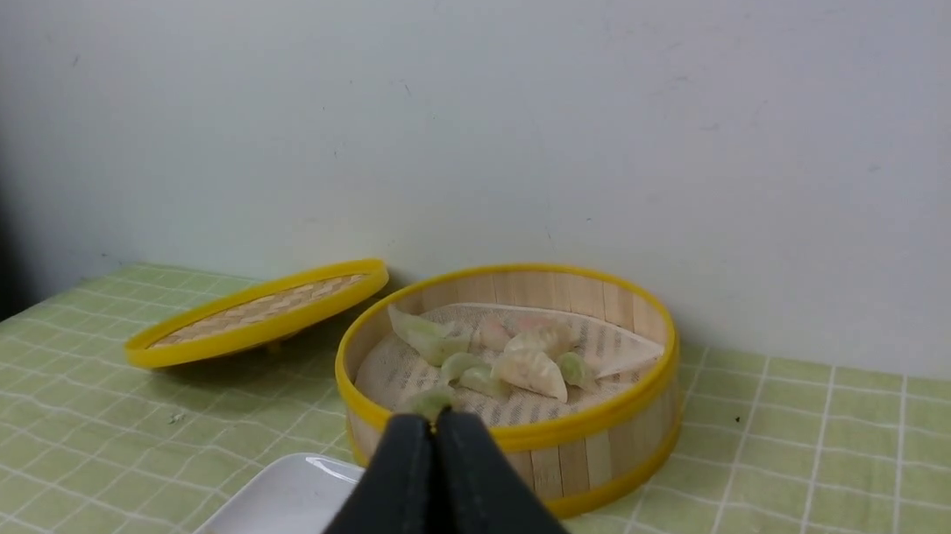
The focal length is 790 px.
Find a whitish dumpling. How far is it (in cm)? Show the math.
Position in the image: (524, 368)
Edge pixels: (498, 358), (565, 381)
Span in pixels = √((565 - 498)² + (381 - 358)²) = 71 px
Physical span ≈ 5.3 cm
Distance from the camera = focal length · physical span / span in pixels = 790 · 5.3 / 71 = 59.0 cm
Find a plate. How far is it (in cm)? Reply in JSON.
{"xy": [271, 521], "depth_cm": 55.9}
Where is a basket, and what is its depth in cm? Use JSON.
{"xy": [586, 453], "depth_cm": 50.5}
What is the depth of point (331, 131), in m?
0.813
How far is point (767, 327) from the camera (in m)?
0.646
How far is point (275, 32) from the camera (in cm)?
80.0
